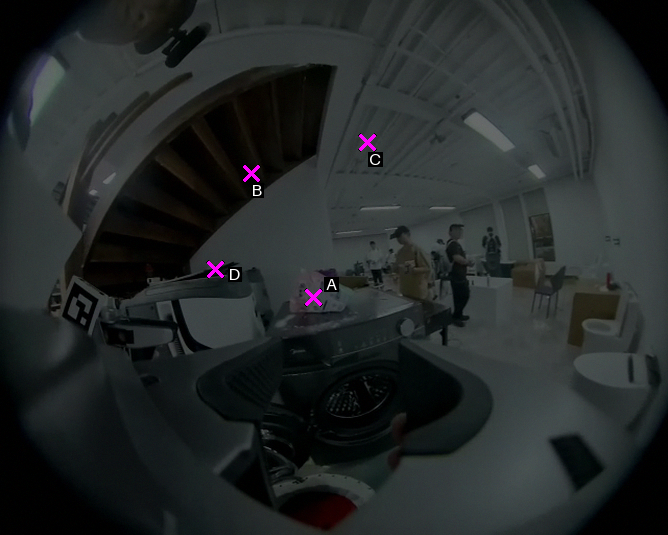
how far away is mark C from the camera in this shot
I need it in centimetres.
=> 183.8 cm
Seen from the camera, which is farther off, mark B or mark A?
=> mark B
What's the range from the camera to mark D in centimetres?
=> 67.6 cm
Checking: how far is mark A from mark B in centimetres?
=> 150.3 cm
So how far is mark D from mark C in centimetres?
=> 230.5 cm
